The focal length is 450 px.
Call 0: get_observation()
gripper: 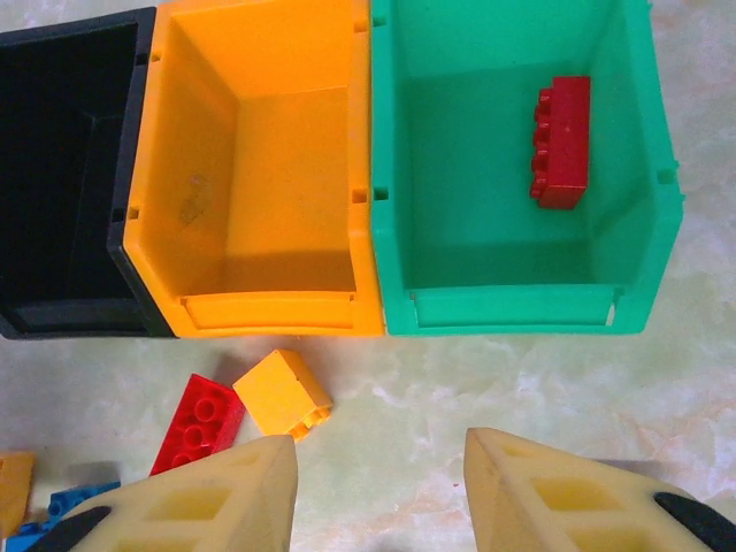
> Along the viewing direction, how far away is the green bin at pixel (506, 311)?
The camera is 21.2 centimetres from the green bin at pixel (506, 311).
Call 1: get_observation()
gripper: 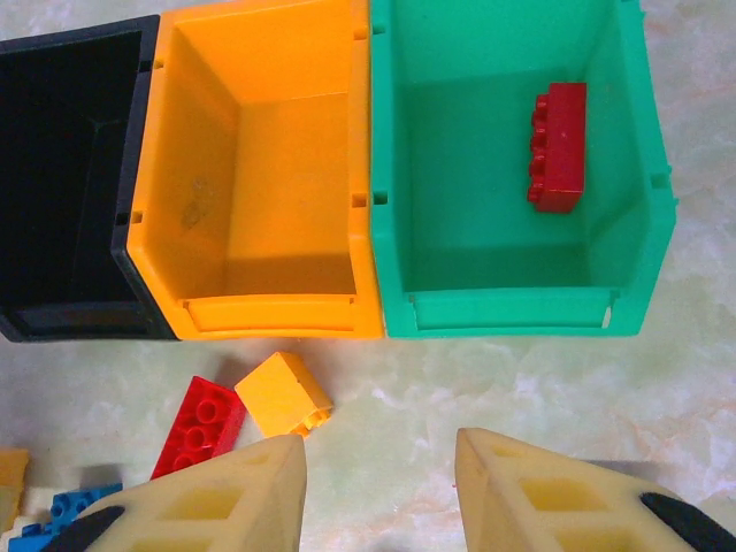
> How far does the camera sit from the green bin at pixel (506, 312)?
Its depth is about 21.5 centimetres.
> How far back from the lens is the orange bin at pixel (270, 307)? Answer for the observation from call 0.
23.3 centimetres or so.
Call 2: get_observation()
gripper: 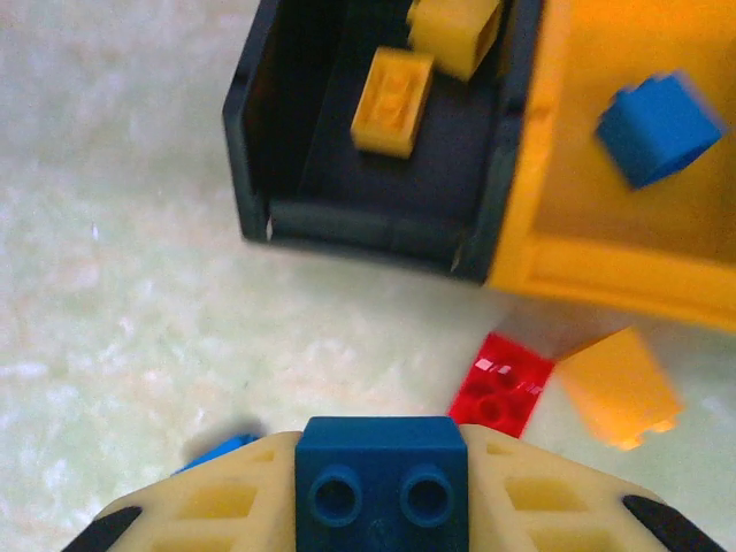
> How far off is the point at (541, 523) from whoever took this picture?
5.8 centimetres, roughly.
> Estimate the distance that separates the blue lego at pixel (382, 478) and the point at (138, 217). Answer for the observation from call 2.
Roughly 24.7 centimetres in a straight line.
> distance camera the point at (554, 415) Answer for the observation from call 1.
About 23.6 centimetres.
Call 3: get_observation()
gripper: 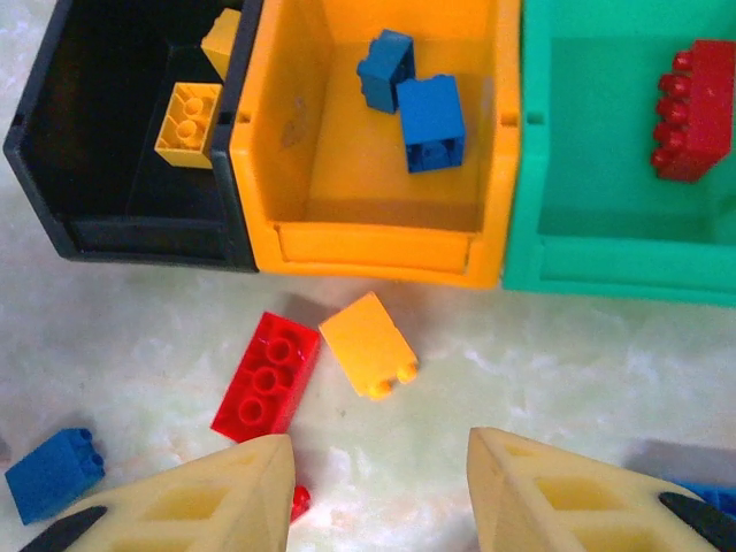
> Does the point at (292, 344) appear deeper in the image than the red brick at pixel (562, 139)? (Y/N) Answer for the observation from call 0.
Y
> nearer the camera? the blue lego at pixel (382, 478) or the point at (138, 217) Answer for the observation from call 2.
The blue lego at pixel (382, 478) sits closer.
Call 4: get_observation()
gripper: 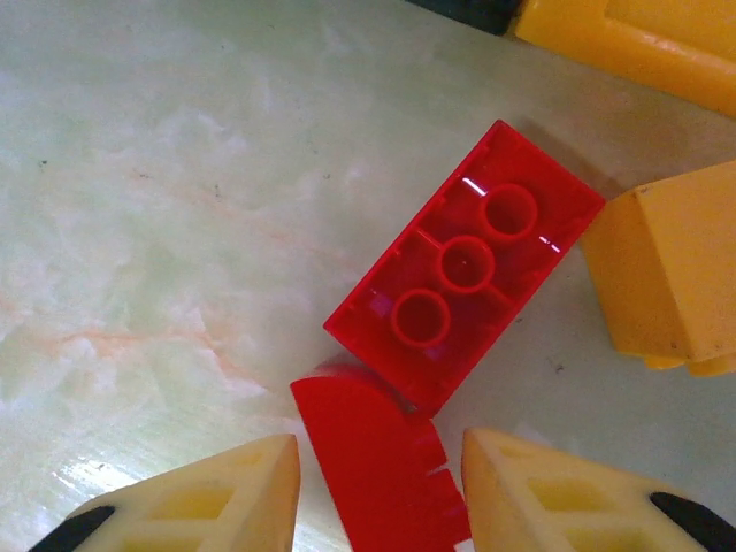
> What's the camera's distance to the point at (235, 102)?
Depth: 13.0 centimetres.
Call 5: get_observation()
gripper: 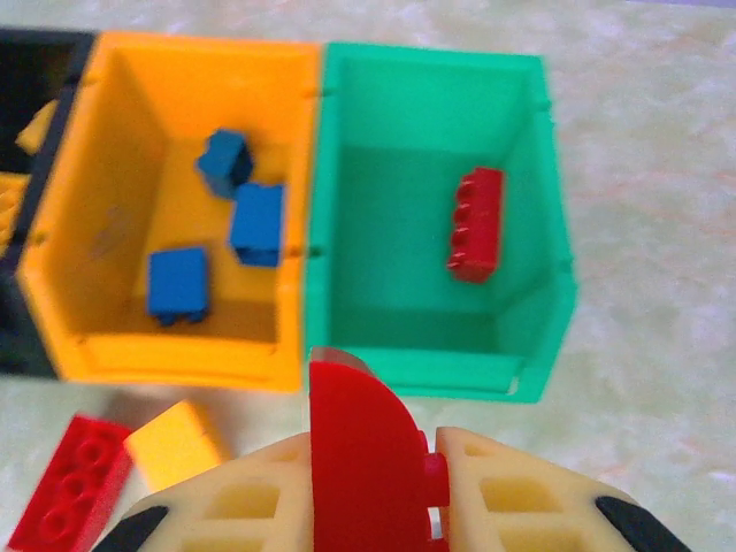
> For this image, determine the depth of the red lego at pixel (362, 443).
I'd estimate 7.2 centimetres.
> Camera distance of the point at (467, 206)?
It's about 26.5 centimetres away.
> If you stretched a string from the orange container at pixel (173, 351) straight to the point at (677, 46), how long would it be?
Somewhere around 42.8 centimetres.
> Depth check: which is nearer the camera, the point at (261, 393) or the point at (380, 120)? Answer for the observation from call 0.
The point at (380, 120) is closer to the camera.
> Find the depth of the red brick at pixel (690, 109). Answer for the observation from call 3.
21.6 centimetres.
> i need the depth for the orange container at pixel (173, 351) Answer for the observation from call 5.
About 21.7 centimetres.
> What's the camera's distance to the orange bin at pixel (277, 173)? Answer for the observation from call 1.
It's roughly 29.9 centimetres from the lens.
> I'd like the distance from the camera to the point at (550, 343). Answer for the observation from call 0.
It's 24.1 centimetres away.
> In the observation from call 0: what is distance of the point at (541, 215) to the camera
25.4 centimetres.
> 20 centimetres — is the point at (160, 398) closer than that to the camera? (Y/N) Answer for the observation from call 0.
N
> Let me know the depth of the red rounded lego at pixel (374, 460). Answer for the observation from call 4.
That's 9.0 centimetres.
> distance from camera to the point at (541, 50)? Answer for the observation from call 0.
Maybe 26.0 centimetres.
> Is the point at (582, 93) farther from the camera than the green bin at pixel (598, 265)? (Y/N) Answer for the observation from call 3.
Y
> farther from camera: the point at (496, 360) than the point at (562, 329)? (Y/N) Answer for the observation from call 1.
Y
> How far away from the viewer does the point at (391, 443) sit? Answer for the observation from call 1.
Somewhere near 25.0 centimetres.
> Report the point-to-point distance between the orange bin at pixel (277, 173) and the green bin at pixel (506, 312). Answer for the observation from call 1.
Best guess: 17.5 centimetres.
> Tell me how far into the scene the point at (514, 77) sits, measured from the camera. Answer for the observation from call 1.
Its depth is about 28.0 centimetres.
